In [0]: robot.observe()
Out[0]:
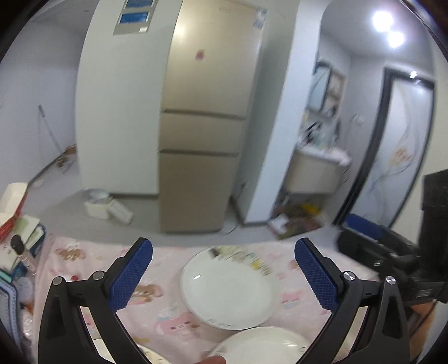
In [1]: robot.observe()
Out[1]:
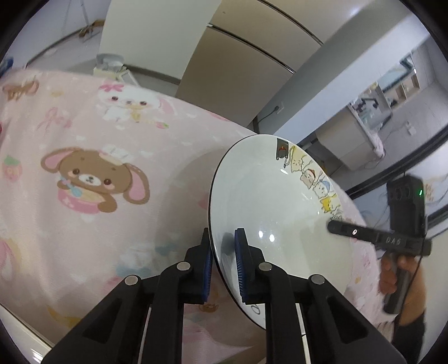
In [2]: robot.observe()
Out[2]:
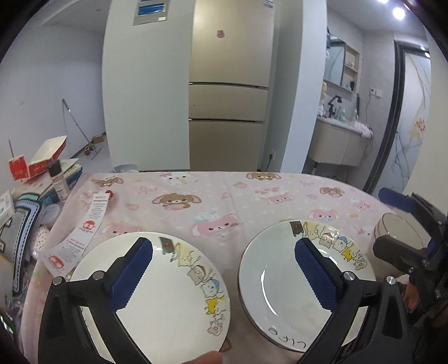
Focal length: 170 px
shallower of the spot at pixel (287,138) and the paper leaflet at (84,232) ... The paper leaflet at (84,232)
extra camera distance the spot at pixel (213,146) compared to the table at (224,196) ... 0.82 meters
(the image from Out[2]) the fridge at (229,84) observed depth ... 0.95 meters
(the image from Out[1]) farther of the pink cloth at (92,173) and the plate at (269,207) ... The plate
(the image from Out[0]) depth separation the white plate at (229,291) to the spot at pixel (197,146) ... 0.71 meters
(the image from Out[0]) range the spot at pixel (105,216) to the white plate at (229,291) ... 1.47 meters
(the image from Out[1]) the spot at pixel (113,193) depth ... 0.10 meters
